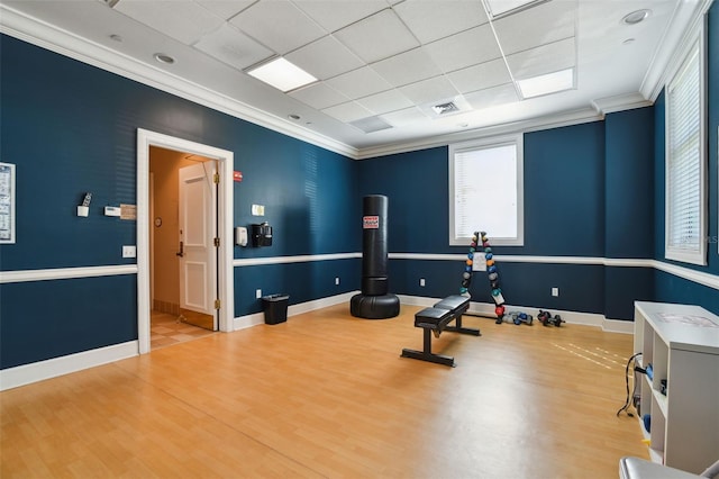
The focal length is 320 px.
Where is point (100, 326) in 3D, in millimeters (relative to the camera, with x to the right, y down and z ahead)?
(-2528, 850, 3158)

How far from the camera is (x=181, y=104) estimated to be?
3.82 m

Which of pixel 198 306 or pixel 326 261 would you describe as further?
pixel 326 261

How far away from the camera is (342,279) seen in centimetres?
639

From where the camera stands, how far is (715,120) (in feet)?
7.50

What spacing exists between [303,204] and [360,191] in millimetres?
1697

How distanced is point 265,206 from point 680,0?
4.70 m

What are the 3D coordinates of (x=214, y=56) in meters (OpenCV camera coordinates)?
(-1.46, -1.83, 3.24)

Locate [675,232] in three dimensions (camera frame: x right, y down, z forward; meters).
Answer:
(3.19, -0.07, 3.27)

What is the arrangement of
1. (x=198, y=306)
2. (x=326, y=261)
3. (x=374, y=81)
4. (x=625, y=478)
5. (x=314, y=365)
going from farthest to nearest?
(x=326, y=261)
(x=198, y=306)
(x=374, y=81)
(x=314, y=365)
(x=625, y=478)

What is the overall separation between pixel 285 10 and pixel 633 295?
16.8ft

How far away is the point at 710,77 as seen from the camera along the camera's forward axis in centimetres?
236

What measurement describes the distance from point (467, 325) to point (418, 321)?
1.72 meters

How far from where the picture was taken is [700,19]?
2.47 metres

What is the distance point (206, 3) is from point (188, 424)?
3076mm

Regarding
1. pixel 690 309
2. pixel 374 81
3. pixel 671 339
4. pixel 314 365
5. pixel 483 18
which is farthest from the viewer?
pixel 374 81

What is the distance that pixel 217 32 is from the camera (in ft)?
9.36

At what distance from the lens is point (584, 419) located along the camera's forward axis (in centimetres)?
219

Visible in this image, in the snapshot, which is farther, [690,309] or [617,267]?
[617,267]

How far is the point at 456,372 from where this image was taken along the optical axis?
118 inches

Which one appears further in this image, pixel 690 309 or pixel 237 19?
pixel 237 19

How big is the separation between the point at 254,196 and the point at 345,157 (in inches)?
97.0

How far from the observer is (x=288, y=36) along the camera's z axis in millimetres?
2902
